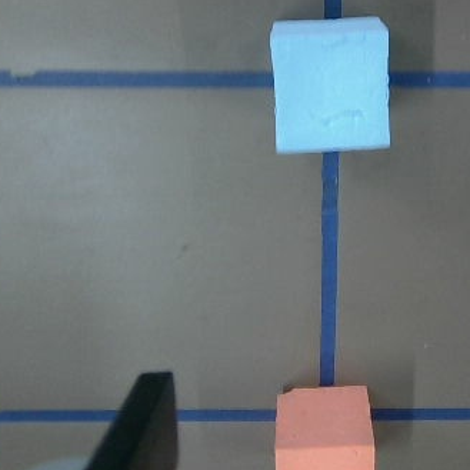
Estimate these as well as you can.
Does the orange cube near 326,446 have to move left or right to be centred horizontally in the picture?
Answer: left
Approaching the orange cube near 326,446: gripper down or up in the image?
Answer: down
